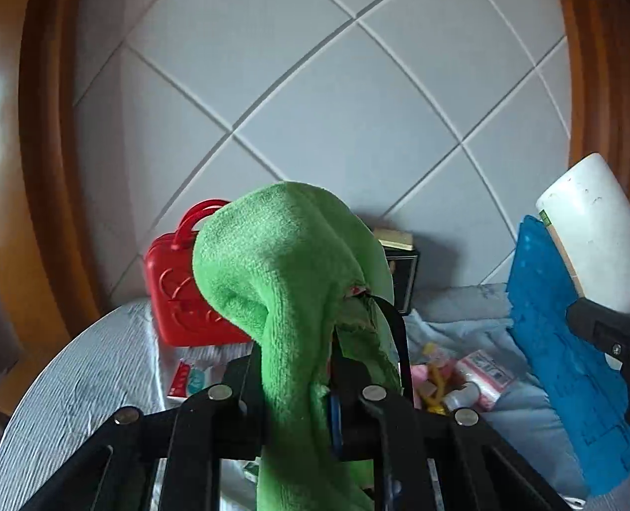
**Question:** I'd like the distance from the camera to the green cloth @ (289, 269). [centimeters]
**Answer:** 8.9cm

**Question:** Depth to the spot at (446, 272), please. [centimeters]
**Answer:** 87.2cm

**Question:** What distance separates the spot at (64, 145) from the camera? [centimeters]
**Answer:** 52.9cm

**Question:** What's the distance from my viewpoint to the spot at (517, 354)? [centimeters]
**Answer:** 57.5cm

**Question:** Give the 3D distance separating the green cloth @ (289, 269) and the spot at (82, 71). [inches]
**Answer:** 35.1in

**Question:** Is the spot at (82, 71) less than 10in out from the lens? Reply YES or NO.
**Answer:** NO

